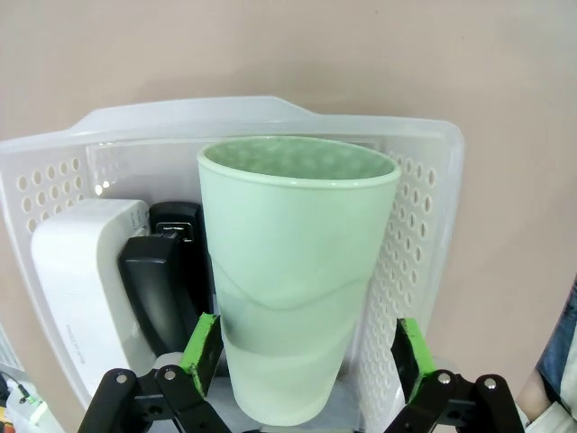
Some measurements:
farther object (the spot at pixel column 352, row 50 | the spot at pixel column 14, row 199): The spot at pixel column 352, row 50
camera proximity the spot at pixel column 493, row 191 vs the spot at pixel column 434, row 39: The spot at pixel column 434, row 39
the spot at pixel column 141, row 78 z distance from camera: 0.17 m
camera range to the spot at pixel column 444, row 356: 0.25 m
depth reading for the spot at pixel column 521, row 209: 0.20 m
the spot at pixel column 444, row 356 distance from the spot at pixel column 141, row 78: 0.32 m
